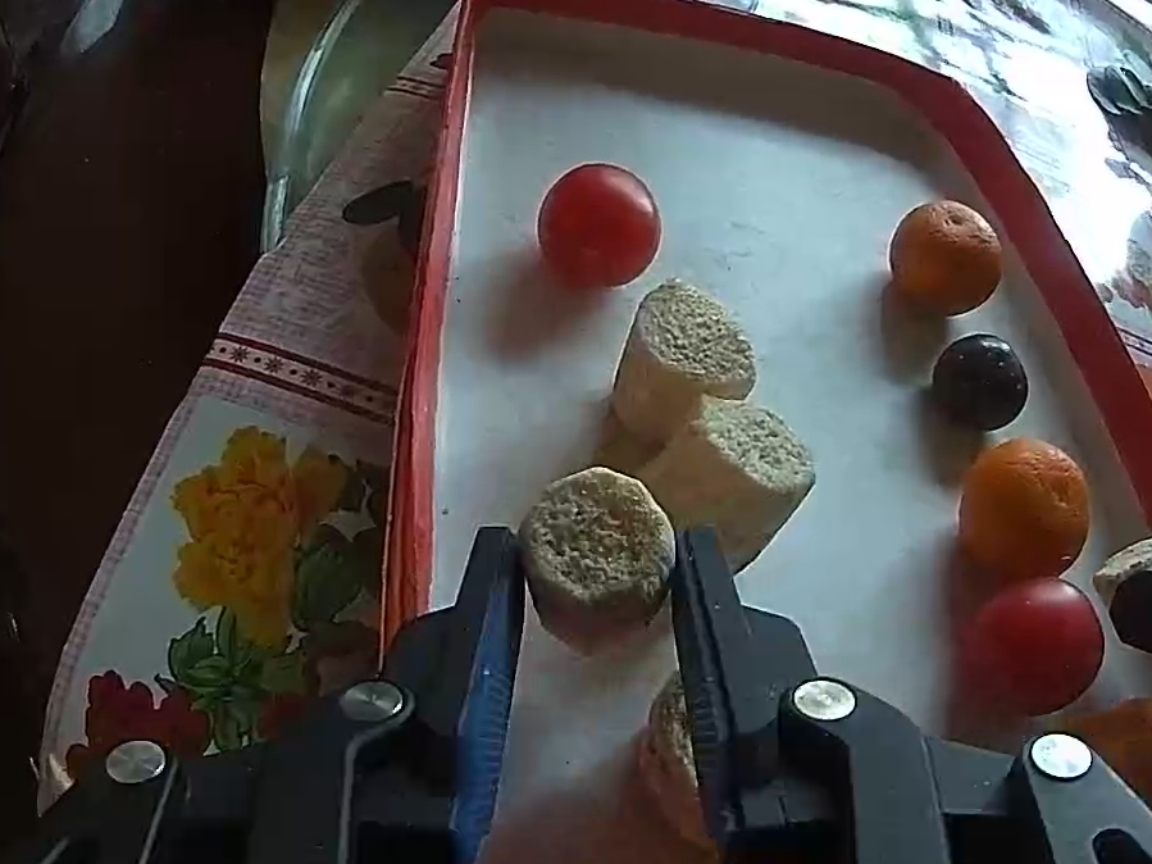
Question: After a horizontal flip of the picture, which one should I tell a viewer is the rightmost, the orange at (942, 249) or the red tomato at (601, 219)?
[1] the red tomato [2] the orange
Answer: 1

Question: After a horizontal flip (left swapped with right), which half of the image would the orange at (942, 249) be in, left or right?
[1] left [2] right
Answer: 1

